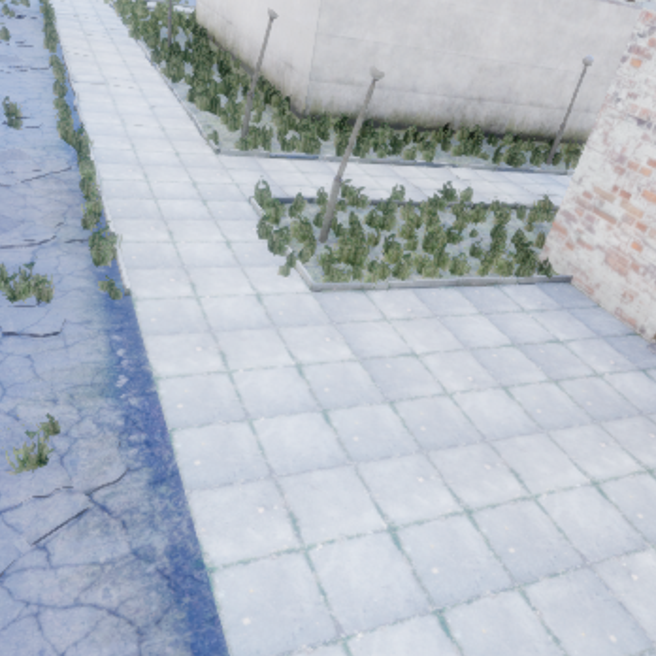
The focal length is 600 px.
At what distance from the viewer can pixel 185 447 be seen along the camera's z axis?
6887 millimetres

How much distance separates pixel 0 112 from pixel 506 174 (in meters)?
14.4

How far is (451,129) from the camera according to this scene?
21818 mm

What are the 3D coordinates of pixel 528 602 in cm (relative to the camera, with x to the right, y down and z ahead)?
(203, 278, 589)

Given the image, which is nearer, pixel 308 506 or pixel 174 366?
pixel 308 506

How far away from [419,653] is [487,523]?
6.27ft

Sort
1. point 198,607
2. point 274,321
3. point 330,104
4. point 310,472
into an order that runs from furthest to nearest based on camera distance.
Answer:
1. point 330,104
2. point 274,321
3. point 310,472
4. point 198,607

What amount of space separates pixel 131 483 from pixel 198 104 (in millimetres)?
15439

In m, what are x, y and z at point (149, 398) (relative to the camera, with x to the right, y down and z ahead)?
(-2.22, 0.91, 7.49)

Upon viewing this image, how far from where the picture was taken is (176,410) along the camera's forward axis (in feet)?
24.3

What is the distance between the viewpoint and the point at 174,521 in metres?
5.99

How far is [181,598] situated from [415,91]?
19509mm

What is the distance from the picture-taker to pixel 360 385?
851 centimetres

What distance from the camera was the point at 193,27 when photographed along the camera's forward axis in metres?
30.6

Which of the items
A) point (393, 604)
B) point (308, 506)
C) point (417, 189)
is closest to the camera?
point (393, 604)

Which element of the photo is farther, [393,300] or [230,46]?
[230,46]

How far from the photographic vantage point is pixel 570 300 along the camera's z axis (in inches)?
481

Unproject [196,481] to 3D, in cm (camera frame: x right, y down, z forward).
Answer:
(-143, 170, 649)

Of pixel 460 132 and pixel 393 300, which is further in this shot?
pixel 460 132

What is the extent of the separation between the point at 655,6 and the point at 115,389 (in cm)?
1090

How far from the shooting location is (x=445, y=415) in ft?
27.1

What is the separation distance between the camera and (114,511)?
5.96 m

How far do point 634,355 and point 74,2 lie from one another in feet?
107
